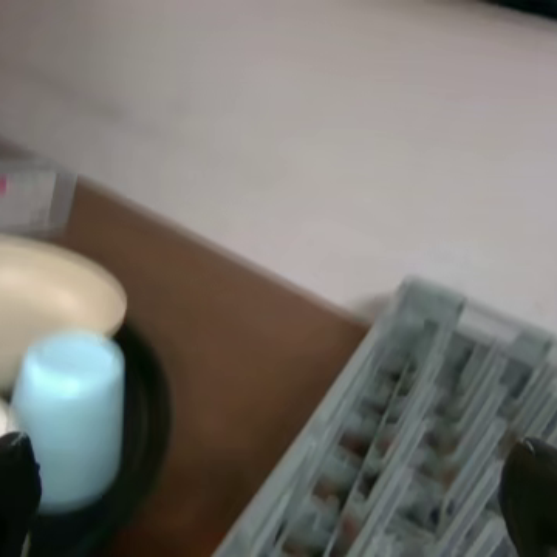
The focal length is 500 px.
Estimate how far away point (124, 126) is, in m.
0.787
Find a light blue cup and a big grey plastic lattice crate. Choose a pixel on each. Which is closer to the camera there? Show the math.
Light blue cup: at (67, 403), depth ≈ 27.7 cm
Big grey plastic lattice crate: at (458, 381), depth ≈ 56.8 cm
Comparison: 27.7 < 56.8
Closer: light blue cup
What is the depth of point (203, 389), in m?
0.445
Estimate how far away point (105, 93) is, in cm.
79.0
